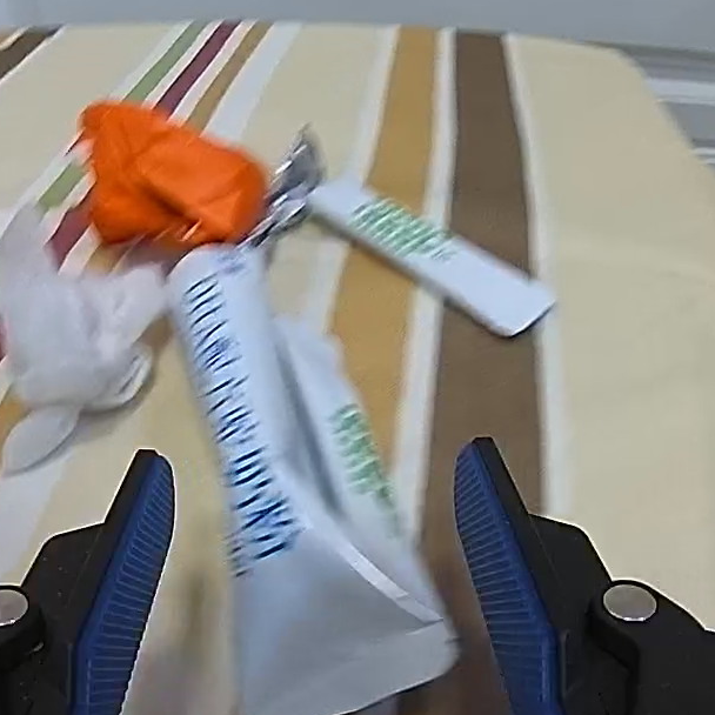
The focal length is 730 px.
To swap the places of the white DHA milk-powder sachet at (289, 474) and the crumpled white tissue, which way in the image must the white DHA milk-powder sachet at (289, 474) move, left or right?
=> Left
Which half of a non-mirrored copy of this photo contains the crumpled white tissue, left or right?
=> Left
